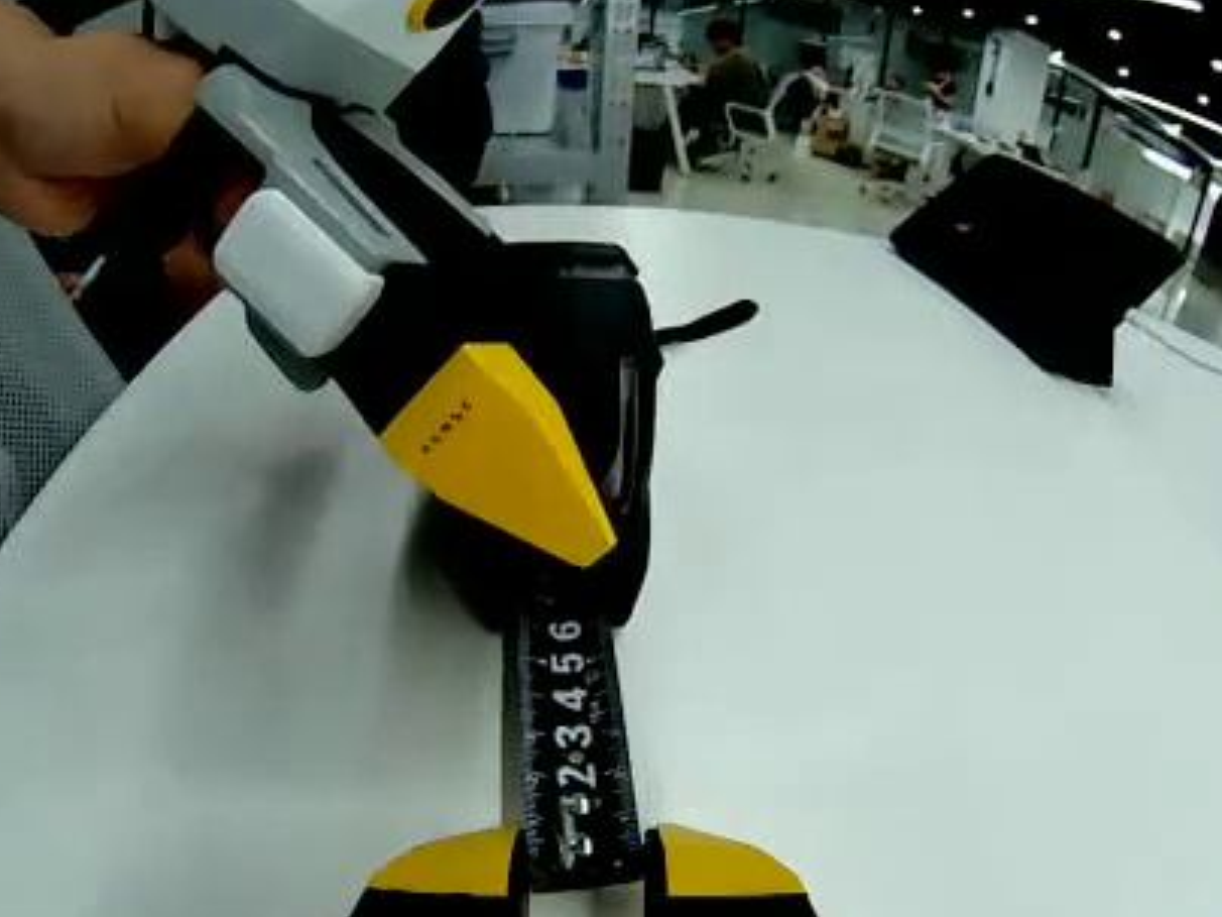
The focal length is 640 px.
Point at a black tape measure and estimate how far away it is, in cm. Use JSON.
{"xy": [564, 688], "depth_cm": 13.7}
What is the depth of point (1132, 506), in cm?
23.7
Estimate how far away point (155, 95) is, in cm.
8.7
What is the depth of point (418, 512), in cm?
20.8
